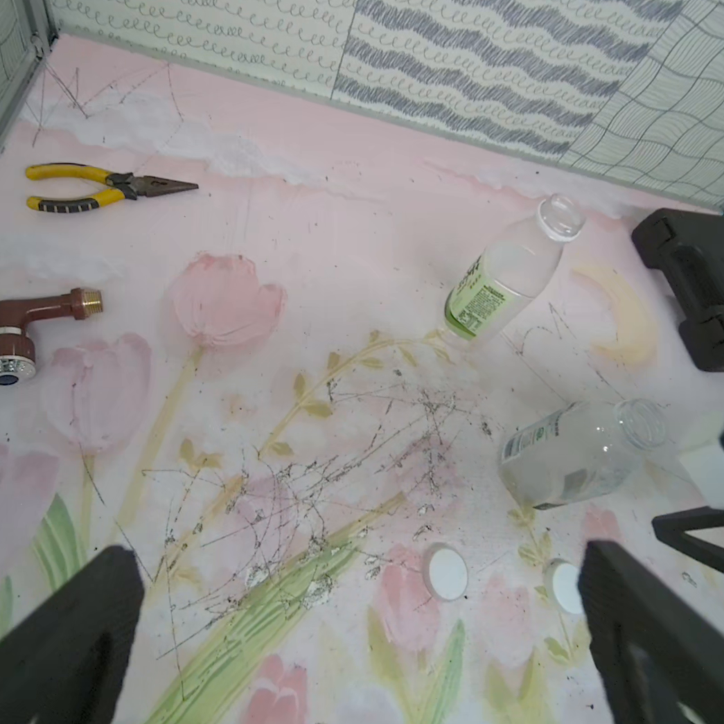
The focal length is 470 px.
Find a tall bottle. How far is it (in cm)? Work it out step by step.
Pixel: (509, 274)
Edges: (455, 338), (572, 201)
Size in the image = √((572 - 455)² + (338 - 201)²) = 180 px
Physical size ≈ 17.6 cm
Distance = focal length · physical size / size in the image = 470 · 17.6 / 180 = 46.0 cm
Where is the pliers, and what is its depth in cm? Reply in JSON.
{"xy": [126, 185], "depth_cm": 49.7}
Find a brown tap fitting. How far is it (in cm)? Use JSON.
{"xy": [5, 355], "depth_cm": 35.9}
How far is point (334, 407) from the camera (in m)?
0.46
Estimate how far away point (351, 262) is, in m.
0.56
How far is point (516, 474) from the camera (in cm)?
47.0
